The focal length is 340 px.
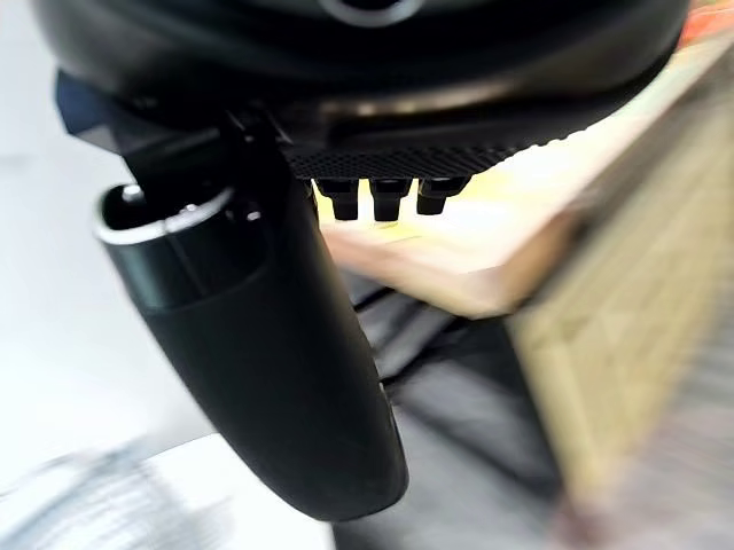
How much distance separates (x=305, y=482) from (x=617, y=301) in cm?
59.5

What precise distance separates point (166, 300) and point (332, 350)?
0.029 metres

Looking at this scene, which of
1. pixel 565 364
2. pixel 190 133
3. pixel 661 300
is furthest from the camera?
pixel 661 300

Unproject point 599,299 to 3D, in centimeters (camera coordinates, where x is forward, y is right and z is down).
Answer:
(49.4, 33.1, 1.9)

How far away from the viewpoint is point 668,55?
0.183ft

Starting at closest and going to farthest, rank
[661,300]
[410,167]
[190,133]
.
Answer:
[190,133], [410,167], [661,300]

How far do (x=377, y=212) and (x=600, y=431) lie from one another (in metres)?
0.578

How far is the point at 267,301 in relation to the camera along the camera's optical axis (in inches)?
2.22

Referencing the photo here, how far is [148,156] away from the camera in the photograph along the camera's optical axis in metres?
0.051

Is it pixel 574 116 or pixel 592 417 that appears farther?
pixel 592 417

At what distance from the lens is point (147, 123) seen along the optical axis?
0.051 m

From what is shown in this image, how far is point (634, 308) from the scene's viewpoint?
56.0cm

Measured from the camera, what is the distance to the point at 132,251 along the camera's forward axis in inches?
1.98

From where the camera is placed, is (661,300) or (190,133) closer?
(190,133)

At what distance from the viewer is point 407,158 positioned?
0.223ft

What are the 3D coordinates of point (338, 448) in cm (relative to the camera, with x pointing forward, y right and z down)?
(7.8, -0.6, 3.7)

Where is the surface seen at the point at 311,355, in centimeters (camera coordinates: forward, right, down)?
(6.4, -1.0, 1.3)

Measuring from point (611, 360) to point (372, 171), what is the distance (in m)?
0.607

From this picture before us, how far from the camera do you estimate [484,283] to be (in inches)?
13.74

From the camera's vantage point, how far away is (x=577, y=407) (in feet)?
1.596

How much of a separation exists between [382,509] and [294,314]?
0.068 metres

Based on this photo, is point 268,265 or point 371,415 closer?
point 268,265

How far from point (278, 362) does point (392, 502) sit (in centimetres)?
6.2
